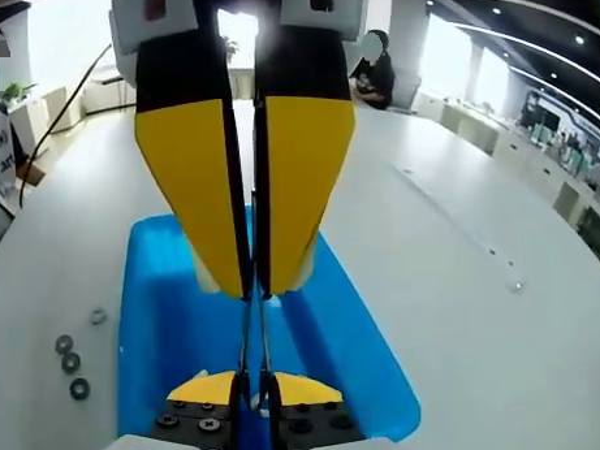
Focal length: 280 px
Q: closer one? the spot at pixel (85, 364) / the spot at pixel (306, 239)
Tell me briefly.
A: Closer: the spot at pixel (306, 239)
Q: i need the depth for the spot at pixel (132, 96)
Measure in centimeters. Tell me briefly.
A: I'd estimate 325.6 cm.
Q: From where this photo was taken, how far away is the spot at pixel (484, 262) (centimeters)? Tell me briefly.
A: Approximately 27.3 cm.
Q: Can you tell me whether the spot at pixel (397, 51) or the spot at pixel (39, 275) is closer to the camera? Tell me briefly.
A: The spot at pixel (39, 275) is closest.
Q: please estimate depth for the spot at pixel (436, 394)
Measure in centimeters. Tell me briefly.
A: 14.4 cm.
